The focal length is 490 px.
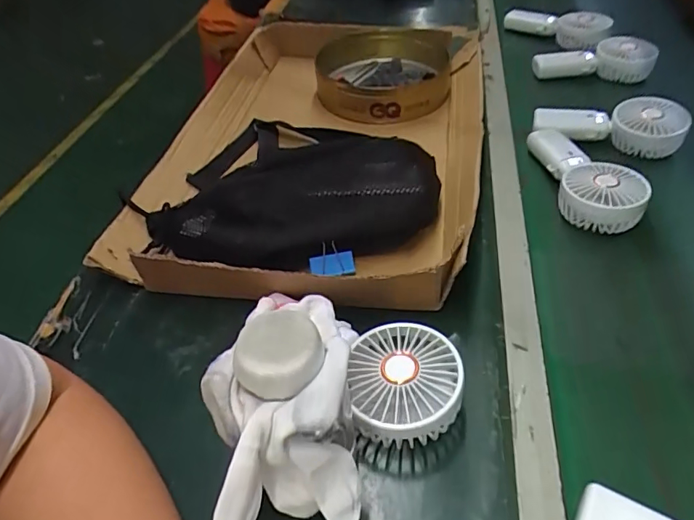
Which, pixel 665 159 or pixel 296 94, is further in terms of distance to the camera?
pixel 296 94

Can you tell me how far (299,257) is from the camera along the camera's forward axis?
1.504ft

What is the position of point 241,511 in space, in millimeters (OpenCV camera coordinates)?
(-44, 107, 214)

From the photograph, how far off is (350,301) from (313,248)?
0.06 m

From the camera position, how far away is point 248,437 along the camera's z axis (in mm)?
226

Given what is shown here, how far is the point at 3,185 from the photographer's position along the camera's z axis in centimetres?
165.0

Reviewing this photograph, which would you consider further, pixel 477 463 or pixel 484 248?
pixel 484 248

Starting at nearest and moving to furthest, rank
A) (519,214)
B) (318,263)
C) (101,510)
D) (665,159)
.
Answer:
(101,510), (318,263), (519,214), (665,159)

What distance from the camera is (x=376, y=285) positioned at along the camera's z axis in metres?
0.40

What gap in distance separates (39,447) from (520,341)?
0.34 m

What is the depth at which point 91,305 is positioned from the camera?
45.8 cm

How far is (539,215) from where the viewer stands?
0.56 m

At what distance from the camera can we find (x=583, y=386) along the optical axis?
0.39 m

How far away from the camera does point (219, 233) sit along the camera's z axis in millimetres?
468

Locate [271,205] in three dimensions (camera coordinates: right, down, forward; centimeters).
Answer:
(-7.0, -5.2, 47.2)

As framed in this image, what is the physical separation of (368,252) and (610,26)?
27.33 inches

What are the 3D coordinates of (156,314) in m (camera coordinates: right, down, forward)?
(-0.166, 0.048, 0.447)

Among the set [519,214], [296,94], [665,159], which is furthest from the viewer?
[296,94]

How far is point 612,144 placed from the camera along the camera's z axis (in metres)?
0.61

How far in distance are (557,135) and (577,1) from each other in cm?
66.2

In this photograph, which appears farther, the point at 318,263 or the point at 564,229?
the point at 564,229

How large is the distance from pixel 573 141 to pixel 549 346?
324mm

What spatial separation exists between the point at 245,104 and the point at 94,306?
0.41 meters
